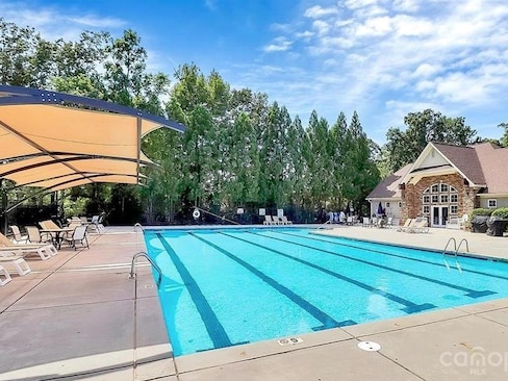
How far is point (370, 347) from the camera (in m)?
3.473
